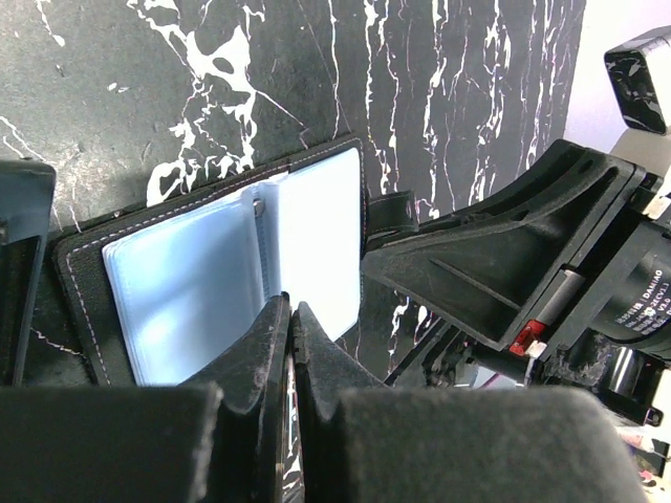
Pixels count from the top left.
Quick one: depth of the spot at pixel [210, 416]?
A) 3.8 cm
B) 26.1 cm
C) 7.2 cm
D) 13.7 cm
A) 3.8 cm

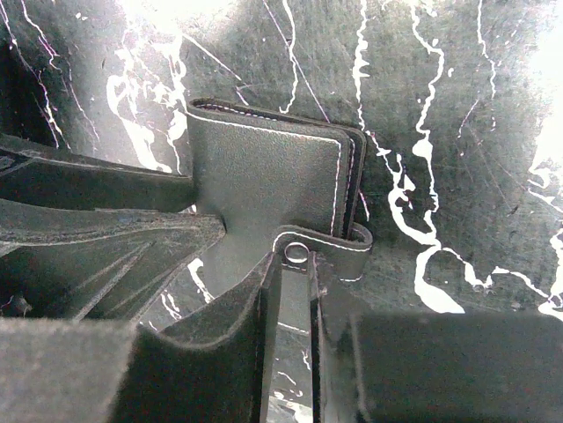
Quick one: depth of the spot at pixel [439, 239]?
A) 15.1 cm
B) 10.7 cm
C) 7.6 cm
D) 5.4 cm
A) 15.1 cm

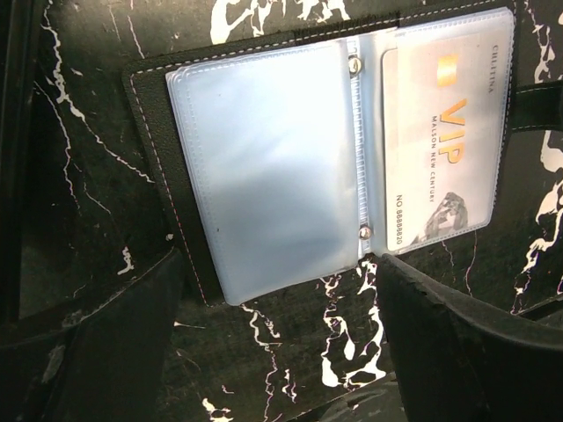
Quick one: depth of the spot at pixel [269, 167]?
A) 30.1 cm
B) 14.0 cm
B) 14.0 cm

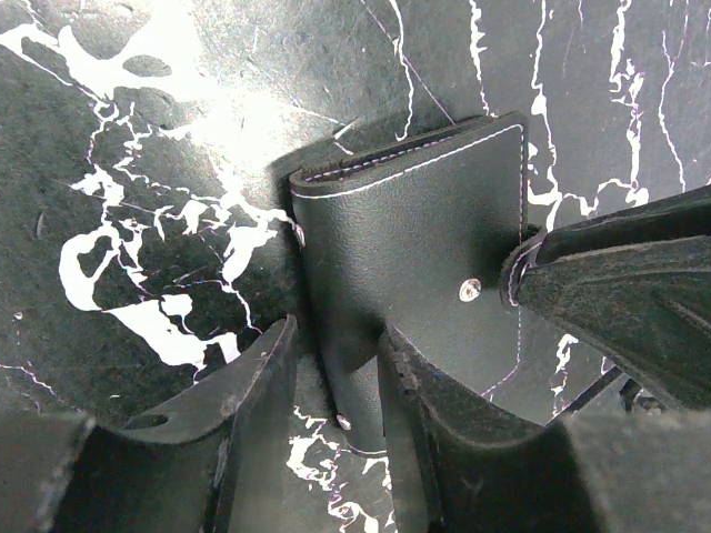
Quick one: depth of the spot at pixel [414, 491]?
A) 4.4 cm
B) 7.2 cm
B) 7.2 cm

